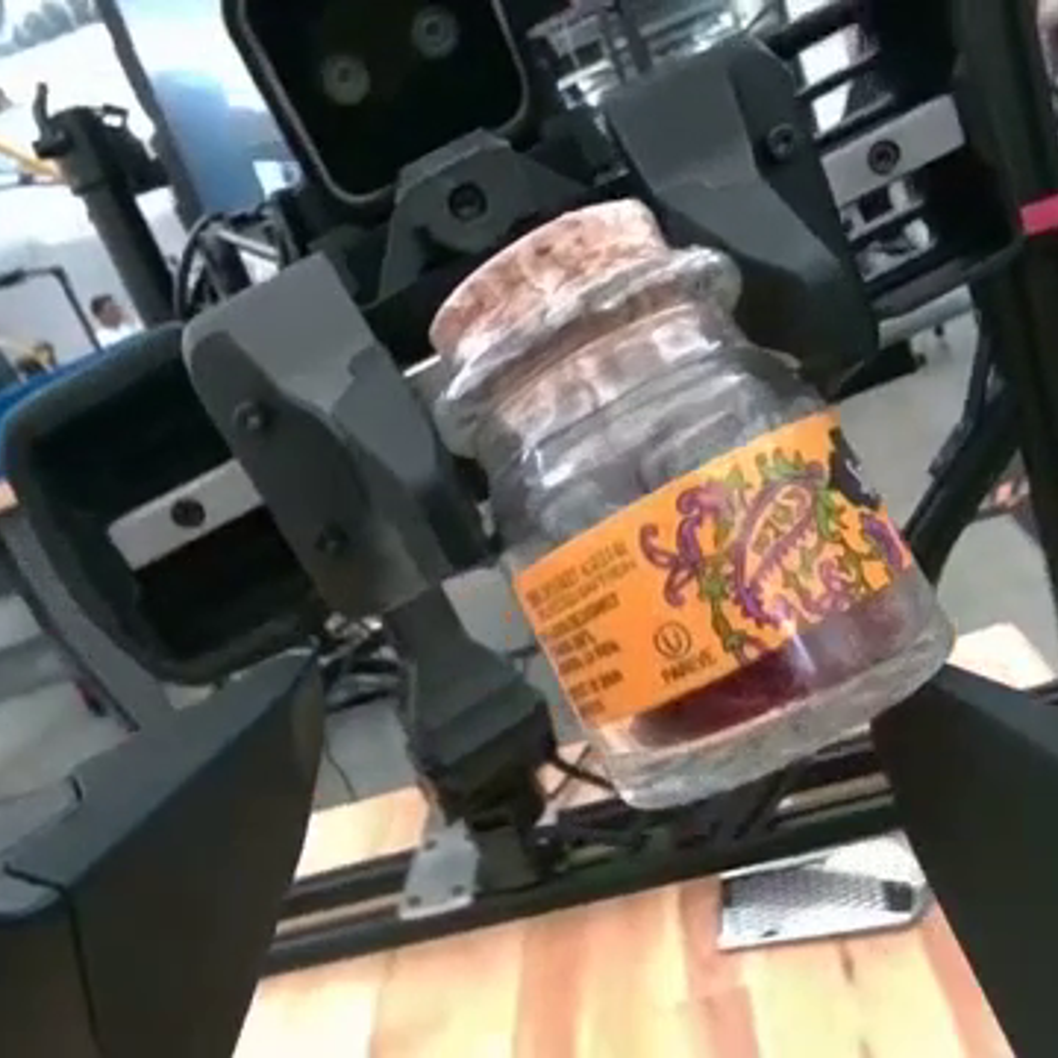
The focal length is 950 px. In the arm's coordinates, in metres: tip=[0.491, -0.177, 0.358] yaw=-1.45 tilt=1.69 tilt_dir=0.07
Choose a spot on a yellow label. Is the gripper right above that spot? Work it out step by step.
Yellow label: at (756, 545)
Going straight down, the gripper lands at: (606, 703)
Offset right in the image ≈ 0.020 m
Offset up in the image ≈ -0.010 m, after correcting for the viewing angle (in raw pixels, the point is above the landing spot)
Image right, in the arm's axes = (cos(yaw), sin(yaw)) = (cos(-1.45), sin(-1.45)) = (0.121, -0.993)
Image up, in the arm's axes = (-sin(yaw), cos(yaw)) = (0.993, 0.121)
Move = offset right * image right + offset up * image up = 0.020 * (0.121, -0.993) + (-0.010) * (0.993, 0.121) = (-0.008, -0.021) m
Target = tip + move = (0.491, -0.177) + (-0.008, -0.021) = (0.483, -0.198) m
Distance to move = sqrt((-0.008)^2 + (-0.021)^2) = 0.022 m
Lined up (within 0.02 m)? 0.022 >= 0.02, so no
